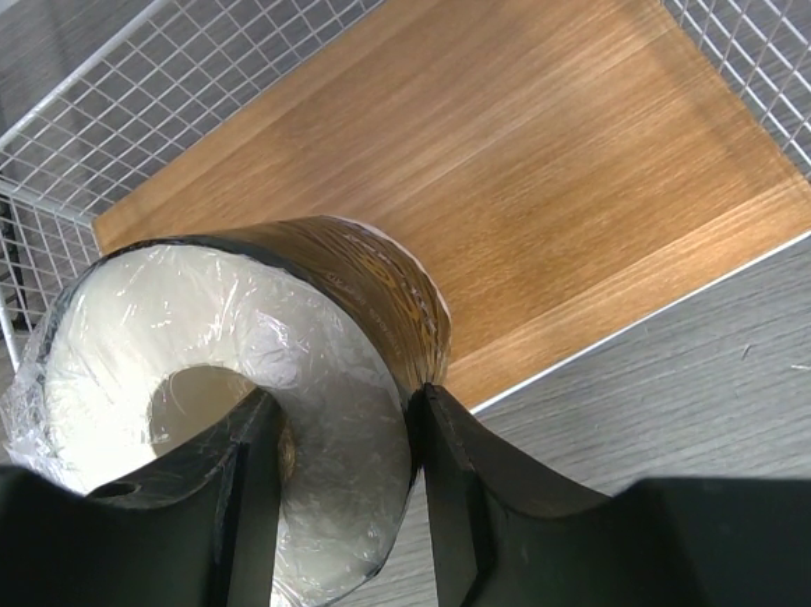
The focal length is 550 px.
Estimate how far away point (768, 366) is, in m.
0.206
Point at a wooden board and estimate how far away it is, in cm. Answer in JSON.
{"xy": [557, 154], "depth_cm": 23.0}
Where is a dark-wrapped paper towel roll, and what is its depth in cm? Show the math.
Pixel: (313, 310)
Endpoints: (80, 276), (411, 475)
Span in the image = √((411 − 80)² + (475 − 276)²) = 386 px
Real span ≈ 9.3 cm
Depth = focal length × real span ÷ span in the image = 550 × 9.3 ÷ 386 = 13.3 cm
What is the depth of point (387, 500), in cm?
12.7
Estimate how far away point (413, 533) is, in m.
0.243
